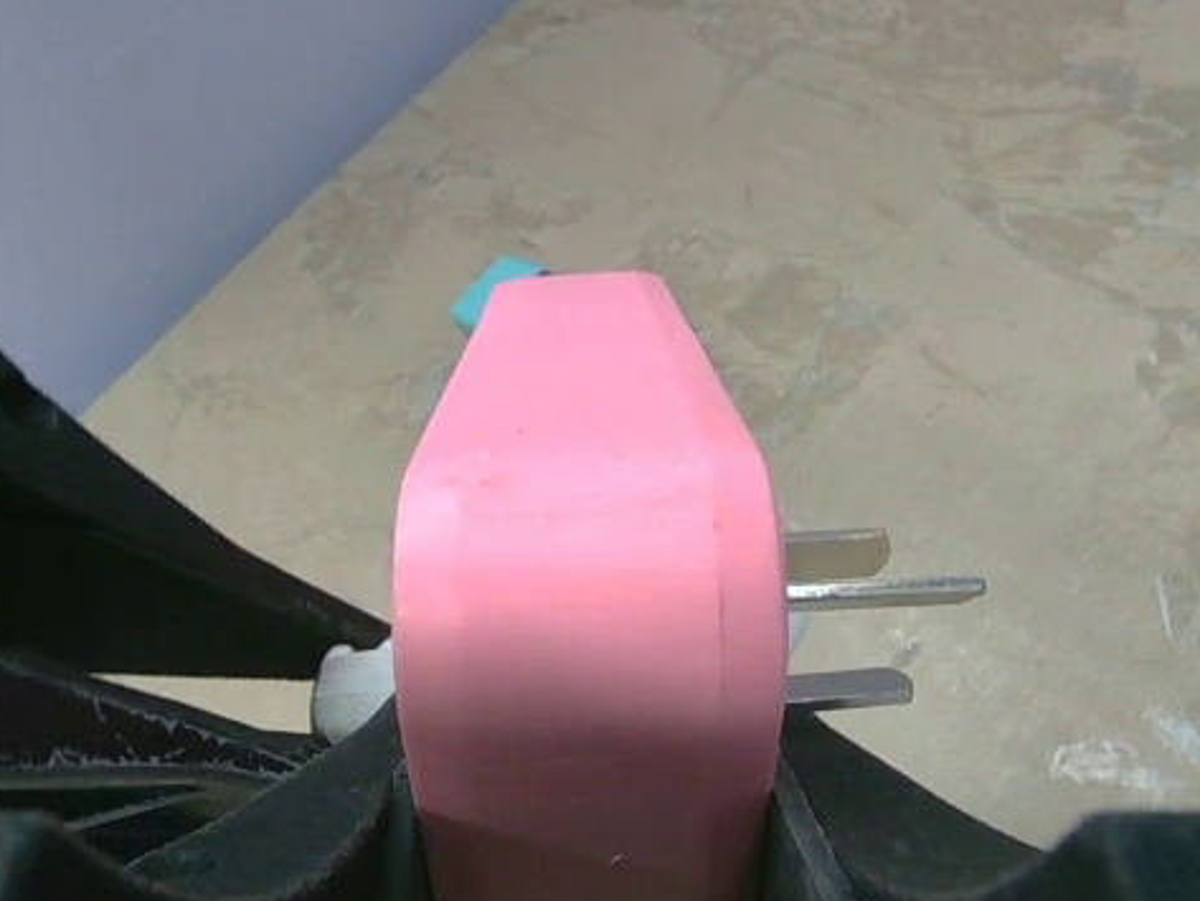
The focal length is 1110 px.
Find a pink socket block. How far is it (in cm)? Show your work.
Pixel: (587, 511)
Endpoints: (397, 664), (785, 664)
Span in pixels = 785 − 397 = 388 px
Real span ≈ 3.1 cm
Distance from the camera = focal length × real span ÷ span in pixels = 1110 × 3.1 ÷ 388 = 8.9 cm
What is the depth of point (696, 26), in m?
0.594
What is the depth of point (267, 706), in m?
0.434
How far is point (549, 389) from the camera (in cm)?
10.7
